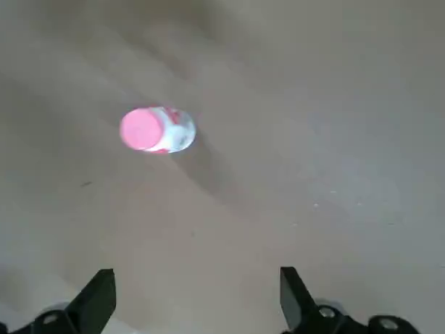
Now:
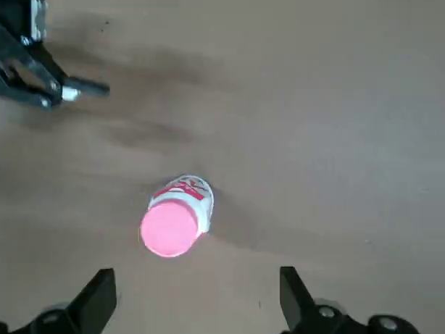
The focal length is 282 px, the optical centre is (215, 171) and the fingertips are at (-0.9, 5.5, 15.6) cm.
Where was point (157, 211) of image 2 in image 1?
[136, 113]
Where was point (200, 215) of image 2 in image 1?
[168, 132]
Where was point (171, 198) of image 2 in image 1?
[148, 109]
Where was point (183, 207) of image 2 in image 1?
[155, 119]
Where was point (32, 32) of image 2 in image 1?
out of view
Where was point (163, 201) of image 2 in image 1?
[143, 109]
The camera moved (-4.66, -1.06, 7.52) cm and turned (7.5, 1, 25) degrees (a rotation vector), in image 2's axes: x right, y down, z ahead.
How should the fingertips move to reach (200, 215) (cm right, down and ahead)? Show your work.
In image 1: (168, 132)
Lens distortion: small
With the camera's turn undone = (168, 132) rotated by (-7.5, -1, -25) degrees = (159, 192)
Shift in x = 159 - 200 = -41 px
Pixels from centre = 159 - 215 = -56 px
Depth = (focal length * move right - pixels from centre * move ahead) / shift = (282 * (-4.66) - (-56) * 7.52) / (-41) = (-1314.12 - (-421.12)) / (-41) = -893 / (-41) = 21.8 cm
Right of the camera = (x - centre x) * depth / focal length = (200 - 215) * 21.8 / 282 = -1.2 cm
Down from the camera = (y - centre y) * depth / focal length = (215 - 171) * 21.8 / 282 = 3.4 cm
Offset = (right, down, depth) - fingertips = (-1.2, 3.4, 21.8) - (-0.9, 5.5, 15.6) = (-0.3, -2.1, 6.2) cm
Would the fingertips close on that exact spot? no
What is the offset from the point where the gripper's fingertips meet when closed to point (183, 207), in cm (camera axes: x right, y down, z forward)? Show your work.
In image 1: (155, 119)
Lens distortion: small
With the camera's turn undone = (155, 119) rotated by (-7.5, -1, -25) degrees = (142, 186)
Shift in x = 142 - 183 = -41 px
Pixels from centre = 142 - 215 = -73 px
Depth = (focal length * move right - pixels from centre * move ahead) / shift = (282 * (-4.66) - (-73) * 7.52) / (-41) = (-1314.12 - (-548.96)) / (-41) = -765.16 / (-41) = 18.7 cm
Right of the camera = (x - centre x) * depth / focal length = (183 - 215) * 18.7 / 282 = -2.1 cm
Down from the camera = (y - centre y) * depth / focal length = (207 - 171) * 18.7 / 282 = 2.4 cm
Offset = (right, down, depth) - fingertips = (-2.1, 2.4, 18.7) - (-0.9, 5.5, 15.6) = (-1.2, -3.1, 3.1) cm
Would the fingertips close on that exact spot? no
